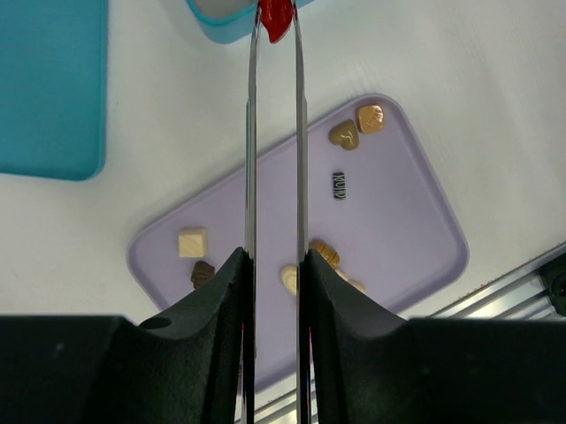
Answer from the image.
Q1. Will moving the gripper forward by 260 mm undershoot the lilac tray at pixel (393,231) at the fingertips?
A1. nope

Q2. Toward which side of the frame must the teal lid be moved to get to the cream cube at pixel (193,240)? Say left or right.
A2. right

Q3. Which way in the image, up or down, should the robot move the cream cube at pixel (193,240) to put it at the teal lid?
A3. up

